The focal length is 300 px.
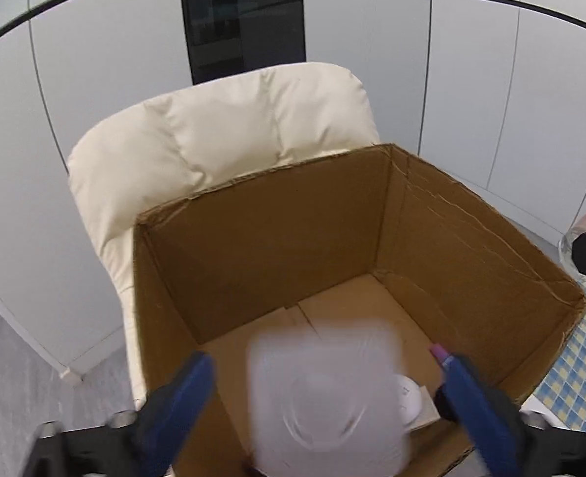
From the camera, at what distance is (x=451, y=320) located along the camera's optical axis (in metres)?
0.329

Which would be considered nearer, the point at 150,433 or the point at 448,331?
the point at 150,433

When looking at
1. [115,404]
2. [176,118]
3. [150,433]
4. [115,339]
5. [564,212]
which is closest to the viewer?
[150,433]

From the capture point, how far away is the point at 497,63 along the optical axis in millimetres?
918

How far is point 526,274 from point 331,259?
25.2cm

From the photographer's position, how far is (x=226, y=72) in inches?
28.81

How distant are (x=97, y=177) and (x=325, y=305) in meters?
0.375

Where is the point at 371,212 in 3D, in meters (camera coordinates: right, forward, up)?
(0.102, 0.387, 0.035)

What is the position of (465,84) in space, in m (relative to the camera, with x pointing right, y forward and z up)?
(0.763, 1.104, 0.747)

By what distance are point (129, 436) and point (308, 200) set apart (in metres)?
0.295

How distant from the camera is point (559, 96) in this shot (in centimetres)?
74.9

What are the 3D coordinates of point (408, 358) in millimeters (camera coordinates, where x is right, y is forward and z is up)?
(149, 349, -155)

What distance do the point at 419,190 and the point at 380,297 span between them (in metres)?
0.180

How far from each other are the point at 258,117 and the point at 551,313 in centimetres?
47.7

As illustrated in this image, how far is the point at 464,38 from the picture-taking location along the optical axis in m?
0.980

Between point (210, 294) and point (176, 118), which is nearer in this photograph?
point (210, 294)

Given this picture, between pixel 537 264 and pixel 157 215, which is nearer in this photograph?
pixel 537 264

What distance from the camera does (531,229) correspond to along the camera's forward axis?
1.123m

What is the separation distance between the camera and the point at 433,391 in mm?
309

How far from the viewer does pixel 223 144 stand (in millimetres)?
452

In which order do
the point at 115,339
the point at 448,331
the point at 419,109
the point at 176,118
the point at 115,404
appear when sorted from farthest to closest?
the point at 419,109
the point at 115,339
the point at 115,404
the point at 176,118
the point at 448,331

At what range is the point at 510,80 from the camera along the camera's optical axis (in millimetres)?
912

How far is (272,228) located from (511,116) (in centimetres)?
128.3
